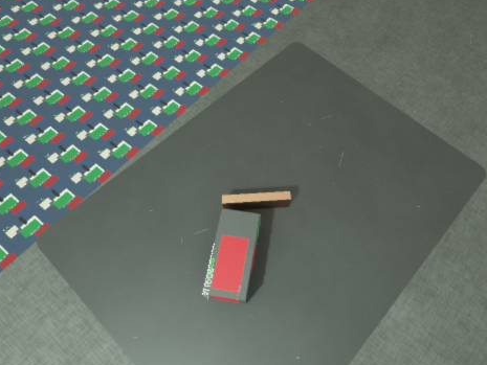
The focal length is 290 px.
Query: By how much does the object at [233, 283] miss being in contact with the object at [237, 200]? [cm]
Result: around 1 cm
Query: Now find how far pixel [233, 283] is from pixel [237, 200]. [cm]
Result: around 9 cm
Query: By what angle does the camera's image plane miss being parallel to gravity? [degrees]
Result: around 63 degrees
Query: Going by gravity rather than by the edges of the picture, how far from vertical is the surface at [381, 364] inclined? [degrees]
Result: around 90 degrees
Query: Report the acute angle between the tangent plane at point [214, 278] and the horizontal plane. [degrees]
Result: around 0 degrees
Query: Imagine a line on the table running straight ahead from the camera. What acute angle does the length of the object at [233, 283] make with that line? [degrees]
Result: around 15 degrees
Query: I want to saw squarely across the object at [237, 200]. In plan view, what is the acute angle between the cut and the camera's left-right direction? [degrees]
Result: around 89 degrees
